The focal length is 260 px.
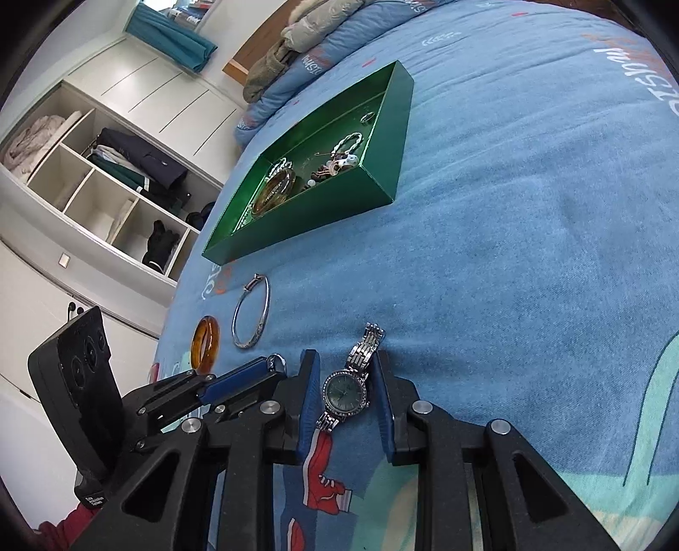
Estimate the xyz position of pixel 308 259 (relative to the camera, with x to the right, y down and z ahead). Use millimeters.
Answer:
(-27, -22, 191)

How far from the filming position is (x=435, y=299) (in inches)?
4.36

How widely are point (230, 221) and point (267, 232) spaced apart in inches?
7.20

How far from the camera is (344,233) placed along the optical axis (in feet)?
0.574

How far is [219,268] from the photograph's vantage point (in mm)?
357

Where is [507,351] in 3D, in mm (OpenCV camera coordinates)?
(59, 23, 81)

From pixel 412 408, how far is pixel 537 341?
0.168ft

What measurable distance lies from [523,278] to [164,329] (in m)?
0.833

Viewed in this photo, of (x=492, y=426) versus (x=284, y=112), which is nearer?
(x=492, y=426)

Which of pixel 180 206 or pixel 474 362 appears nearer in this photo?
pixel 474 362

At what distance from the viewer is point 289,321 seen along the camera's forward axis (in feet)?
0.576

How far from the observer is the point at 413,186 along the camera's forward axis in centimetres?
14.9

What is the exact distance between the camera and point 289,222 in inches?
8.18

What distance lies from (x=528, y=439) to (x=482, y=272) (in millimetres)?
70

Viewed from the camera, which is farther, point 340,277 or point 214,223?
point 214,223

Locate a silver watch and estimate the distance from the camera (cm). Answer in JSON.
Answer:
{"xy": [346, 392], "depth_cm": 11.6}

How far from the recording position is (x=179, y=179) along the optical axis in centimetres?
125.9

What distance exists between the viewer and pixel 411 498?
3.09 inches
